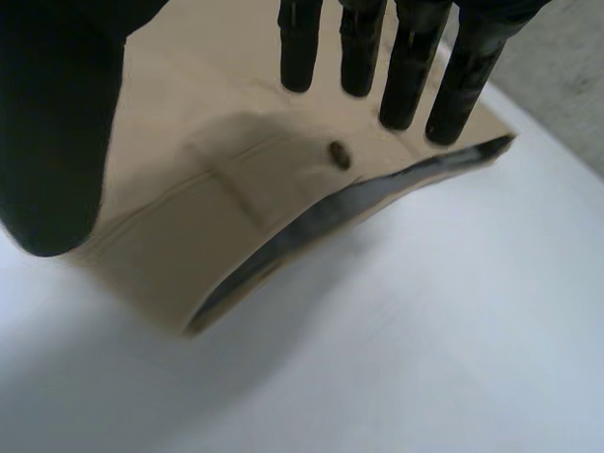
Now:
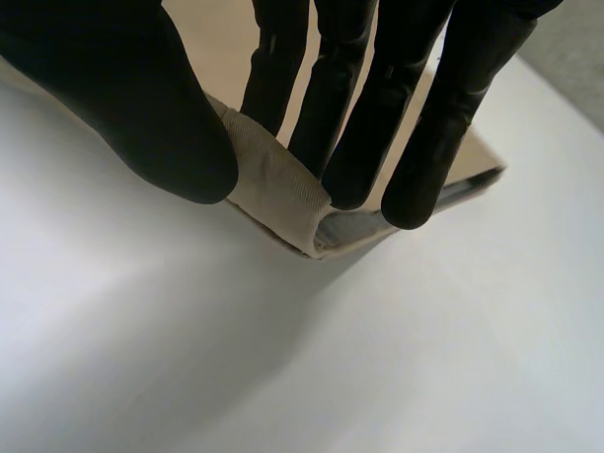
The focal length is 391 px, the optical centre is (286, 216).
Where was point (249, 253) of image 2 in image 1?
[96, 335]
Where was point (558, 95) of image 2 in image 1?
[525, 115]
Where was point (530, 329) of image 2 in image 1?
[573, 423]
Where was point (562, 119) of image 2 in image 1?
[535, 139]
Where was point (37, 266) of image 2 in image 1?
out of view
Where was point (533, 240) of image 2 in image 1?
[544, 281]
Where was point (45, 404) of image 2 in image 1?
out of view
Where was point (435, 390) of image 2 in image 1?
out of view
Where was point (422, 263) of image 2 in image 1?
[410, 328]
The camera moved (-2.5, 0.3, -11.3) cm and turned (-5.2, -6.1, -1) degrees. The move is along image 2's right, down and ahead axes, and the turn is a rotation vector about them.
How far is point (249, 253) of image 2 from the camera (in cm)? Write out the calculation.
In image 1: (96, 335)
Lens distortion: small
Corrected for the turn = (96, 335) rotated by (5.2, 6.1, 1) degrees = (147, 290)
Disparity in x = 147 - 249 = -102 px
Pixels from centre = 147 - 286 = -139 px
Depth = (focal length × move right - pixels from centre × move ahead) / disparity = (391 × (-2.5) - (-139) × (-11.3)) / (-102) = (-977.5 - 1570.7) / (-102) = -2548.2 / (-102) = 25.0 cm
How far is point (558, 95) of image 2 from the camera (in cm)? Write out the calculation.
In image 1: (525, 115)
Lens distortion: small
Corrected for the turn = (525, 115) rotated by (5.2, 6.1, 1) degrees = (597, 72)
Disparity in x = 597 - 558 = 39 px
Pixels from centre = 597 - 286 = 311 px
Depth = (focal length × move right - pixels from centre × move ahead) / disparity = (391 × (-2.5) - 311 × (-11.3)) / 39 = (-977.5 - (-3514.3)) / 39 = 2536.8 / 39 = 65.0 cm
